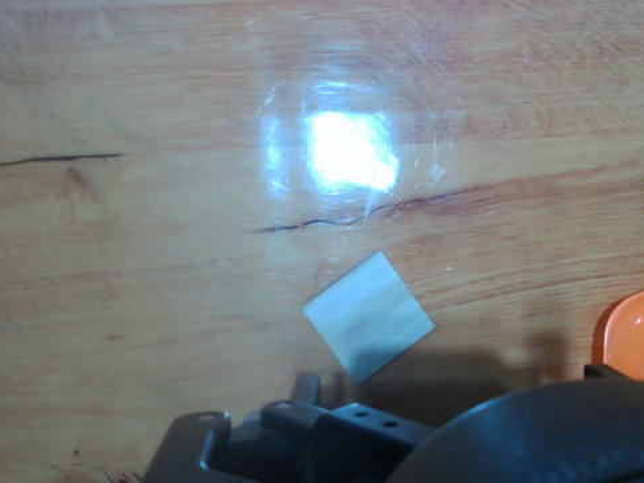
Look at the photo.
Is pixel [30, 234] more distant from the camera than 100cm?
No
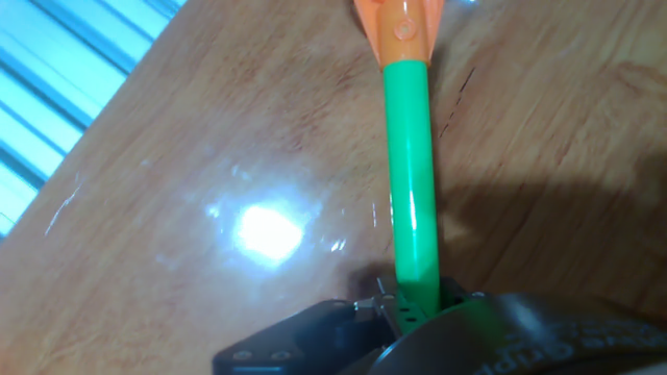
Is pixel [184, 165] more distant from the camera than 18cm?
Yes
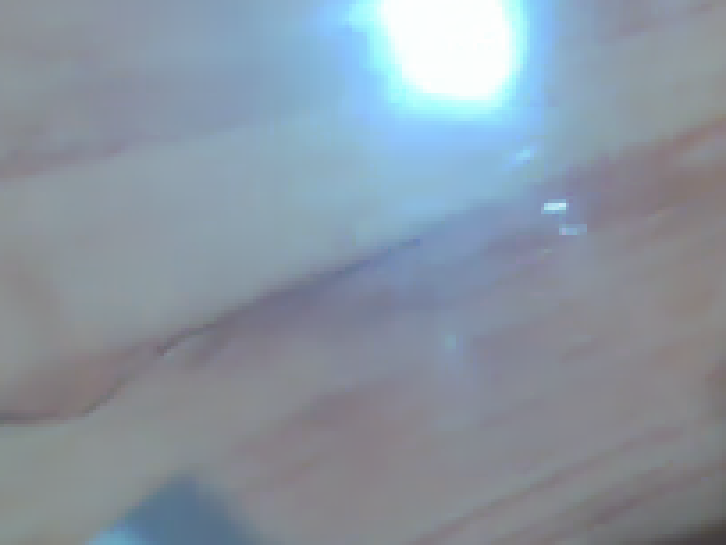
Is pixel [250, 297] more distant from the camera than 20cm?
Yes
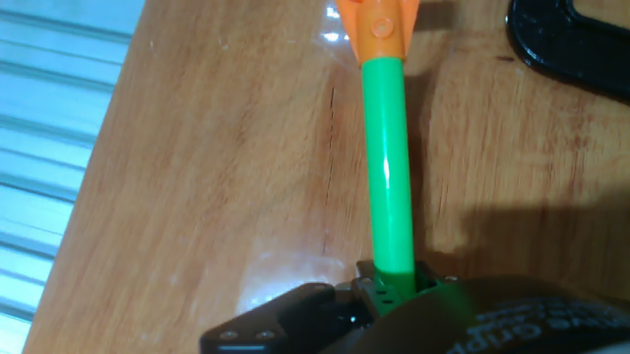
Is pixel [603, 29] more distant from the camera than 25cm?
Yes
